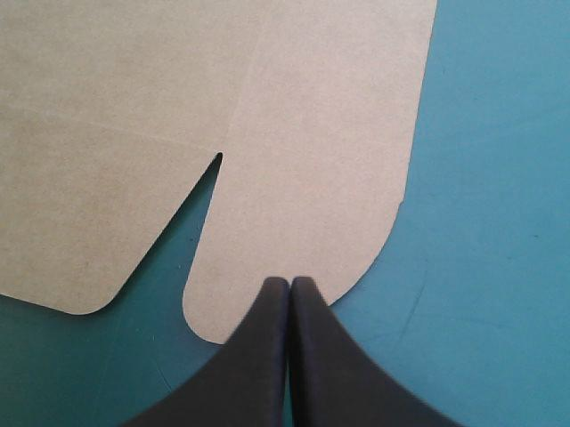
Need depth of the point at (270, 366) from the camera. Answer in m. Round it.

0.08 m.

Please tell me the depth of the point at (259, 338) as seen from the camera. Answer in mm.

86 mm.

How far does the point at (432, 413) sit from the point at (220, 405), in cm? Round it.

3 cm.

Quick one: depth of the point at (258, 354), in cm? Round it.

8 cm.

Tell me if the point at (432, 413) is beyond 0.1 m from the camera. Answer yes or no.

No.

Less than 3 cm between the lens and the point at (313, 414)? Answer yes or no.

No.

